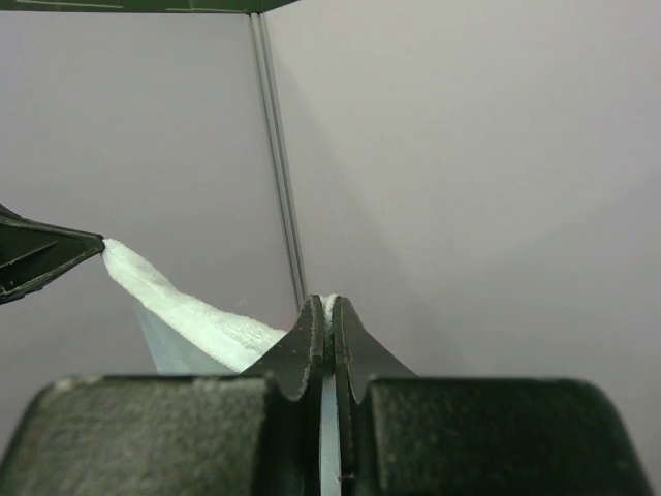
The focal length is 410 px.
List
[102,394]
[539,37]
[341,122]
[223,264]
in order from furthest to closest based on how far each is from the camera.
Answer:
[223,264]
[341,122]
[539,37]
[102,394]

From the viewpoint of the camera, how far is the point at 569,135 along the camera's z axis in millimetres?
571

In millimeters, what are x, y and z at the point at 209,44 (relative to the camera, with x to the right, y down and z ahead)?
(-270, -445, 862)

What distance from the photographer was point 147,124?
31.56 inches

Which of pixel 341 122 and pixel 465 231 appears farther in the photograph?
pixel 341 122

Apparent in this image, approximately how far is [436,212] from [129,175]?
23.79 inches

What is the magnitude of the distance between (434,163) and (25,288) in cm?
62.5

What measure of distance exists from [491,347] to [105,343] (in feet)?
2.527

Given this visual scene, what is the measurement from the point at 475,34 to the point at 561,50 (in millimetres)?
129

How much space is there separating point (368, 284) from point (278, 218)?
0.301 m

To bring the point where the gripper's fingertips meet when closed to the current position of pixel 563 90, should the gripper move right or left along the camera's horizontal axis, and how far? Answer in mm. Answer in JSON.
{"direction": "right", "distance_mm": 320}

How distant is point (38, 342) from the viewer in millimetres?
727

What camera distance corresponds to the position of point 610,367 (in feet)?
2.123

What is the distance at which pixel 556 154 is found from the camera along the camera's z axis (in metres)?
0.592

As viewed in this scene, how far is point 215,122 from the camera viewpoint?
90.0cm

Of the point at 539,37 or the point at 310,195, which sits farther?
the point at 310,195

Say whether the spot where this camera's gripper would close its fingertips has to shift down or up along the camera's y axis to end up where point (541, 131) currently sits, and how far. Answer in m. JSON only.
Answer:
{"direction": "up", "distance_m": 0.198}

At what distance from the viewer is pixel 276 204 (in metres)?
1.059

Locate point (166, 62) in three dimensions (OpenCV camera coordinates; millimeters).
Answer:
(-338, -382, 807)

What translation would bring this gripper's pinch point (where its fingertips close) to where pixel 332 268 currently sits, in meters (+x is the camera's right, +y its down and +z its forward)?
(-0.005, 0.021, 0.895)

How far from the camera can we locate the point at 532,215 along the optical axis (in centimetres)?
64.7

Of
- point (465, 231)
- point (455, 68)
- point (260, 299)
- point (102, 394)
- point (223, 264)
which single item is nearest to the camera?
point (102, 394)

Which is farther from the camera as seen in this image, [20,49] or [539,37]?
[20,49]

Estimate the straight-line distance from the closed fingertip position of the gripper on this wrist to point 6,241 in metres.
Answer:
0.328

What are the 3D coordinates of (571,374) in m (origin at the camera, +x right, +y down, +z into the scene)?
(0.413, 0.213, 0.698)

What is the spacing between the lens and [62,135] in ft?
2.317

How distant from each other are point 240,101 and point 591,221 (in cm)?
75.2
